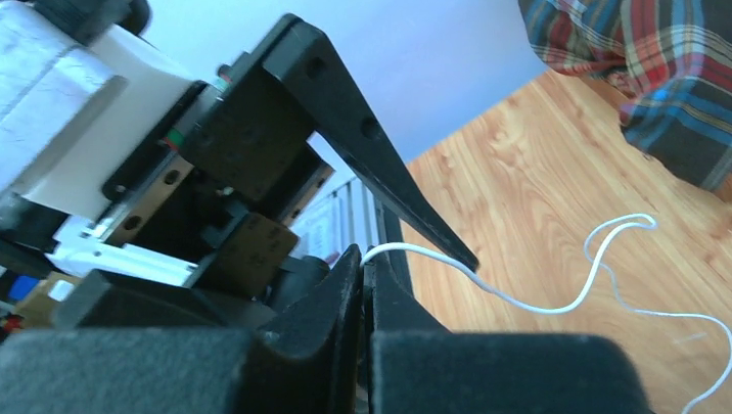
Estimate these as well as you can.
I'd like to know the distance between the surface at (655, 91) and the surface at (690, 404). Use centimeters. Digits only.

21.2

Guess how far the surface at (298, 36) is from the lens. Use centimeters. Digits only.

14.3

Less than 110 centimeters from the camera: is that where the surface at (490, 144) is?

Yep.

The surface at (603, 322) is how far from the camera? Use centimeters. Digits only.

34.6

